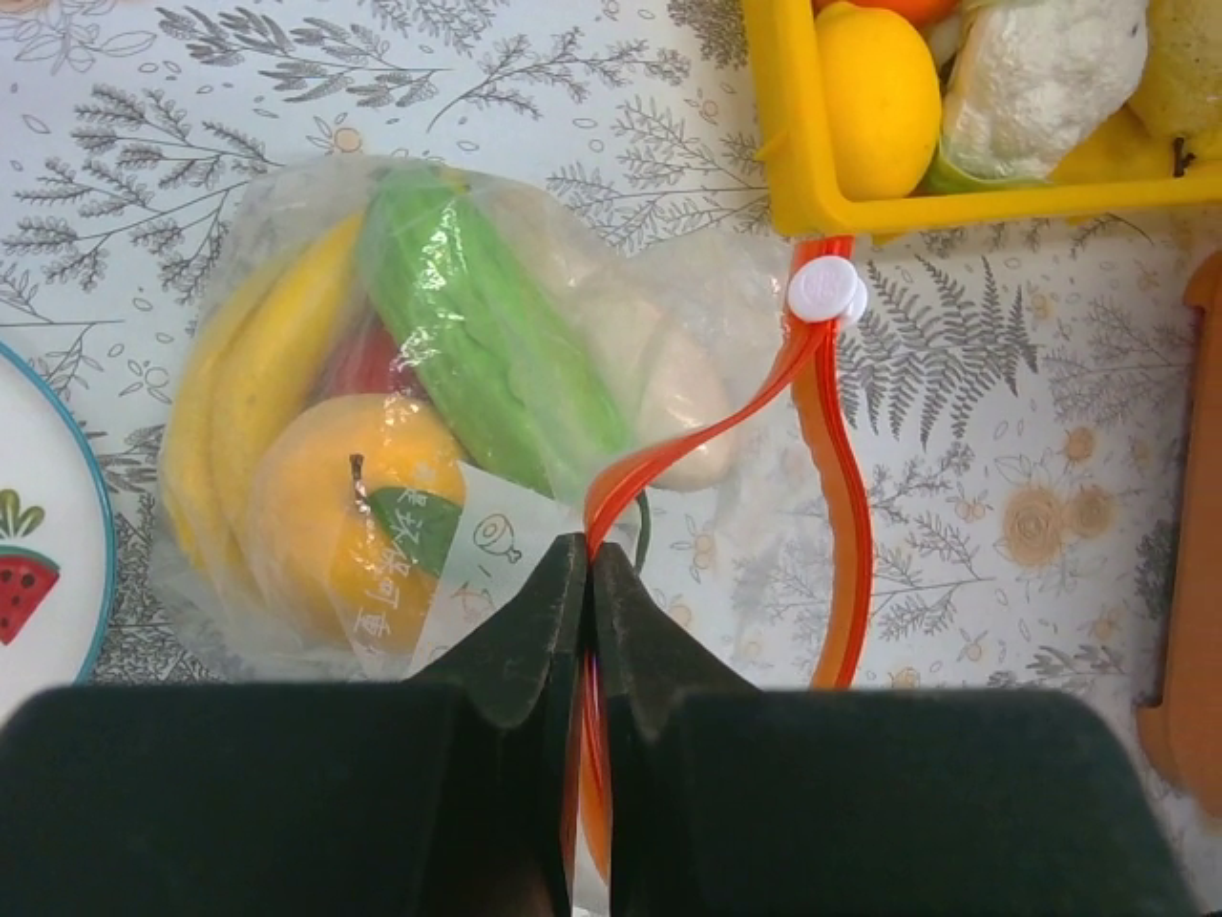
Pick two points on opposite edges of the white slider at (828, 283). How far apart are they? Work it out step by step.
Physical size ~ 1.4 cm
Opposite edges: (825, 320), (831, 257)
Size in the image = sqrt((831 - 825)**2 + (320 - 257)**2) = 63 px
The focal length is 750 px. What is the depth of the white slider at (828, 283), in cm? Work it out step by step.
Distance = focal length * physical size / size in the image = 750 * 1.4 / 63 = 16.7 cm
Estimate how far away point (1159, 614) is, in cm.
43.4
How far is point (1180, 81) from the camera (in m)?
0.37
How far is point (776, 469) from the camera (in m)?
0.37
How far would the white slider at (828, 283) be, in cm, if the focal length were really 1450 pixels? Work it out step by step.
Distance = focal length * physical size / size in the image = 1450 * 1.4 / 63 = 32.2 cm
